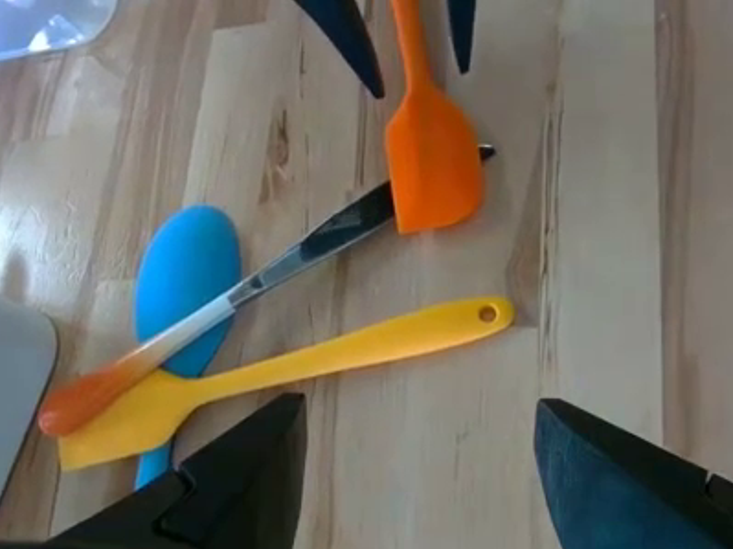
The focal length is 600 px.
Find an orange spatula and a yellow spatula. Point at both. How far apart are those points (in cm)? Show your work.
Orange spatula: at (430, 145), depth ≈ 25.0 cm
Yellow spatula: at (133, 426), depth ≈ 26.0 cm
Difference across the image ≈ 17.6 cm
Depth difference = 26.0 − 25.0 = 1.0 cm
Total distance = √(difference across the image² + depth difference²) = √(17.6² + 1.0²) = 17.6 cm
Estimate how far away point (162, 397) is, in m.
0.259
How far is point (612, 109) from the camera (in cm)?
24.6
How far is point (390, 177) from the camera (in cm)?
25.7
